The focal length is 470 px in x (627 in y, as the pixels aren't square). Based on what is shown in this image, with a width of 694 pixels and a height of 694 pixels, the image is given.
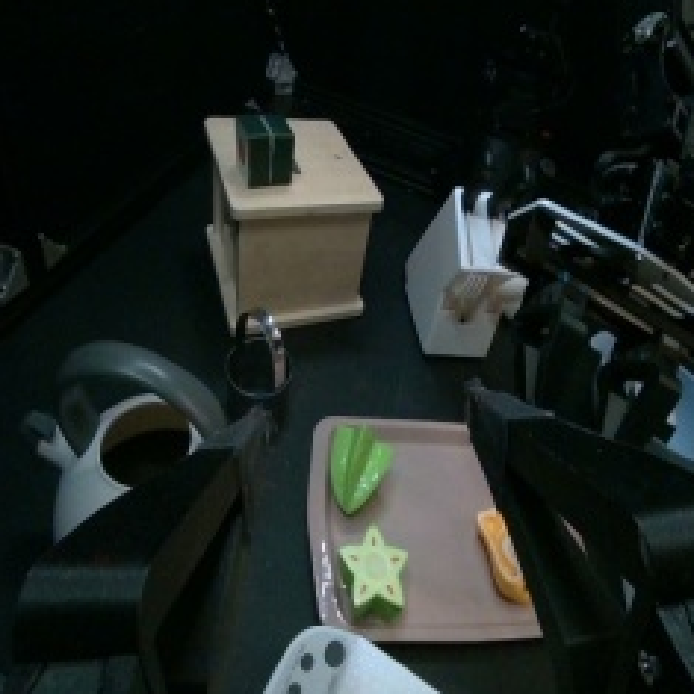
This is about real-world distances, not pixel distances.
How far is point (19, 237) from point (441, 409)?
0.427 metres

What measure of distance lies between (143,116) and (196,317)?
9.67 inches

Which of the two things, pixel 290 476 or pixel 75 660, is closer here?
pixel 75 660

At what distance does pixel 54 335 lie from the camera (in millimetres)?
451

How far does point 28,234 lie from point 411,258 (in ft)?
1.334

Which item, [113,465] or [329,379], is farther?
[329,379]

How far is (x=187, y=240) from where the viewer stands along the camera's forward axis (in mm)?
582

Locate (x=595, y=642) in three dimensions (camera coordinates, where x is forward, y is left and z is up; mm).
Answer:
(99, -55, -49)

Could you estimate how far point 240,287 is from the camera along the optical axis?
0.473 metres

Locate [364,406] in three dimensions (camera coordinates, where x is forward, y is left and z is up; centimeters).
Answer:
(45.8, -1.8, -4.4)

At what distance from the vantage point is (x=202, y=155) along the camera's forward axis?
0.722 metres

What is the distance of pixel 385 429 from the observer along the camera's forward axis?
417mm

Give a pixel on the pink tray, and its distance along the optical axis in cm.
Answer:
(426,600), 33.8 cm

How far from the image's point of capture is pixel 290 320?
0.508 m

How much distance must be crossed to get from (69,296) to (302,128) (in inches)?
11.37

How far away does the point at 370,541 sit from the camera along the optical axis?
336mm

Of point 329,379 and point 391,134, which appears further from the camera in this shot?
point 391,134

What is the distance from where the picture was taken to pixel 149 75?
0.596 m
